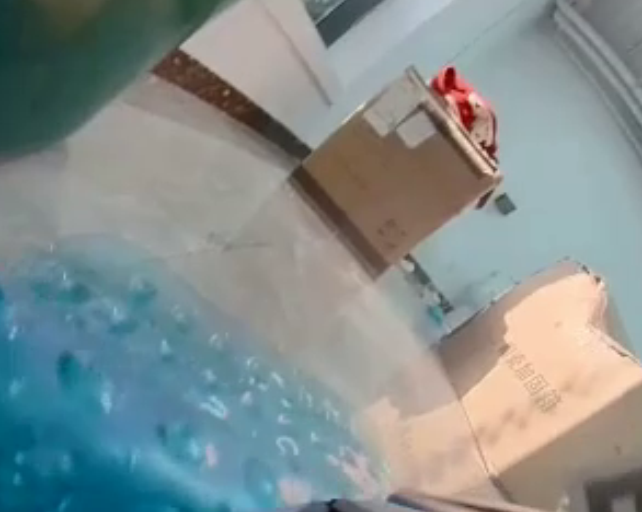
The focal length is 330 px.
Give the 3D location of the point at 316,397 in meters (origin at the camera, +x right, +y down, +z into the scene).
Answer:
(-0.005, 0.152, 0.334)

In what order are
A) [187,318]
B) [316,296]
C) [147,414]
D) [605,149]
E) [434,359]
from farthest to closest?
1. [605,149]
2. [434,359]
3. [316,296]
4. [187,318]
5. [147,414]

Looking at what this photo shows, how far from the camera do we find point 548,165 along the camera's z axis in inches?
101.84

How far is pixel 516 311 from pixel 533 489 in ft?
2.091

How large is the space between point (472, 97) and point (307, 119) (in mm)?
785

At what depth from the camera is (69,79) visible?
21.4cm

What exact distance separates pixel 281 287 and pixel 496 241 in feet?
9.056

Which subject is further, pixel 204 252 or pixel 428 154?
pixel 428 154

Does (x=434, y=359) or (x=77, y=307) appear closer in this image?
(x=77, y=307)

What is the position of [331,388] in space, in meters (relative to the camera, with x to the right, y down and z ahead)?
(0.013, 0.158, 0.373)

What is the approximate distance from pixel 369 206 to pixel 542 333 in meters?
0.674

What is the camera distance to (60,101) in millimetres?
227

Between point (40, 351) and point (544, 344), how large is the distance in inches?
42.76

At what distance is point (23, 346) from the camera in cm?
14.4

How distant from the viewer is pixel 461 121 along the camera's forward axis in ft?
3.660

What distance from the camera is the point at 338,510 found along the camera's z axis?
8.0 centimetres

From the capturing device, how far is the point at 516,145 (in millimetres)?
2632

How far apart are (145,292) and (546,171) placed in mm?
3222

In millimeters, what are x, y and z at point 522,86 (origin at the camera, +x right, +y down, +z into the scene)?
(1658, -1518, 2557)

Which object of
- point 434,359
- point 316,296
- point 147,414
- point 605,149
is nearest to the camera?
point 147,414

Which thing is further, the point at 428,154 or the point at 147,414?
the point at 428,154

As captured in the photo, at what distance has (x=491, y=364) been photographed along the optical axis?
3.064ft

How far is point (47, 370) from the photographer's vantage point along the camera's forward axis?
0.146 m
